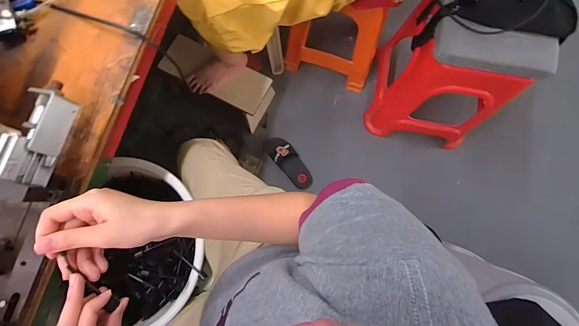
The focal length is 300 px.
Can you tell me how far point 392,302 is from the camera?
19.7cm

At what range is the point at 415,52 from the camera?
2.894ft

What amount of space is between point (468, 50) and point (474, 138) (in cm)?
63.1

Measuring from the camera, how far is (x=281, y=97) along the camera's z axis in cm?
121.9

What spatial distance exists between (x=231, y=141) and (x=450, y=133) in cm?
79.8

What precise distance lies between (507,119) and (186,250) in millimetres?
1308

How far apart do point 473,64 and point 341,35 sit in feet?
2.021

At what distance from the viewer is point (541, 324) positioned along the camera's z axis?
0.594m

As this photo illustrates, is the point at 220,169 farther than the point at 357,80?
No

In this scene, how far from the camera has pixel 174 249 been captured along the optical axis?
60.2 cm

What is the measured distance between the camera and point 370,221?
0.913 ft

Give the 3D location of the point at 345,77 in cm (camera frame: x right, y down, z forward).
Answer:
(22.2, -33.8, 120.4)

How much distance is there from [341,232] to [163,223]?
0.183m

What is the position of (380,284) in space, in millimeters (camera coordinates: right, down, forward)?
(62, 83, 207)

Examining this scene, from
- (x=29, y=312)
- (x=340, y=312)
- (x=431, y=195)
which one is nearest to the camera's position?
(x=340, y=312)

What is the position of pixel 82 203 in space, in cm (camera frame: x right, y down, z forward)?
(-20.3, 3.9, 29.8)

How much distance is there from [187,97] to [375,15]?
72.9 centimetres

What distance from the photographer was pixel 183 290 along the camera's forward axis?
0.590m

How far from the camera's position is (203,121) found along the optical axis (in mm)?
1209

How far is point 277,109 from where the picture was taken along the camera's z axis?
3.987ft

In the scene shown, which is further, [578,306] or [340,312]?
[578,306]

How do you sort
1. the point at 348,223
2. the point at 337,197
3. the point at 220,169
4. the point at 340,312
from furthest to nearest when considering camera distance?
the point at 220,169 → the point at 337,197 → the point at 348,223 → the point at 340,312

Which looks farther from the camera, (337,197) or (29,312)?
(29,312)
